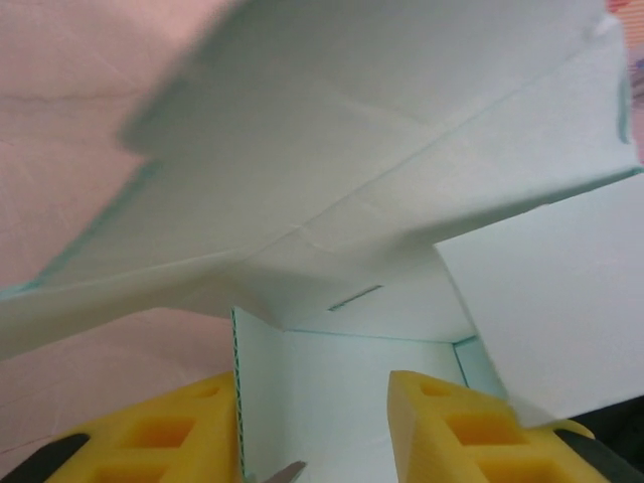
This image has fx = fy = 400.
How far vertically does the paper box at column 461, row 90 sit from the gripper's forward line, in the gripper's own frame? In millimeters, please. Just the number. Count up as positive. Answer: 68
I need to line up with the paper box at column 461, row 90. How far sideways? In millimeters, please. Just the number. Count left as positive. Answer: -19
I'd like the distance from the camera to the paper box at column 461, row 90. In millimeters, please. Just the number. Answer: 53
